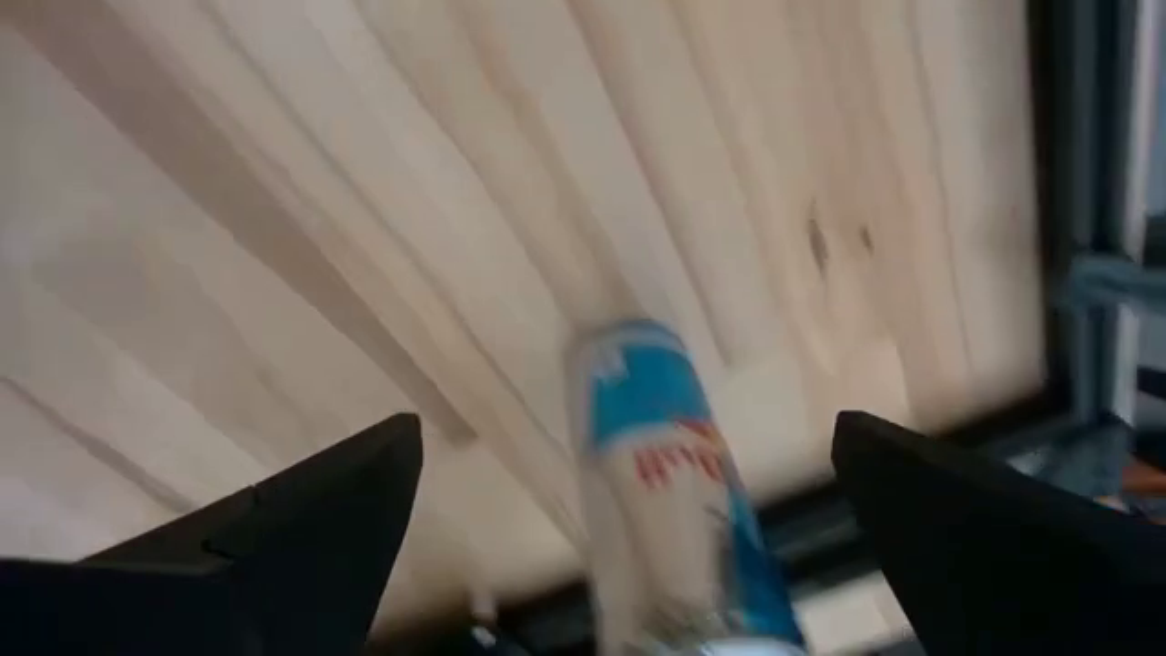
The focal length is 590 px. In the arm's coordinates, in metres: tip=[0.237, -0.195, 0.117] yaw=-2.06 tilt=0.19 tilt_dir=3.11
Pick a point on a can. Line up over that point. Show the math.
Can: pixel (689, 594)
Spot straight below the gripper: (580, 211)
Offset right in the picture ≈ 0.018 m
Offset up in the picture ≈ -0.059 m
Picture right, in the arm's axes = (cos(yaw), sin(yaw)) = (cos(-2.06), sin(-2.06)) = (-0.470, -0.883)
Picture up, in the arm's axes = (-sin(yaw), cos(yaw)) = (0.883, -0.470)
Move = offset right × picture right + offset up × picture up = 0.018 × (-0.470, -0.883) + (-0.059) × (0.883, -0.470) = (-0.061, 0.012) m
New position = tip + move = (0.237, -0.195) + (-0.061, 0.012) = (0.176, -0.183) m
Length of the move = √((-0.061)² + 0.012²) = 0.062 m
Lined up before the move (within 0.02 m)? 0.062 ≥ 0.02, so no
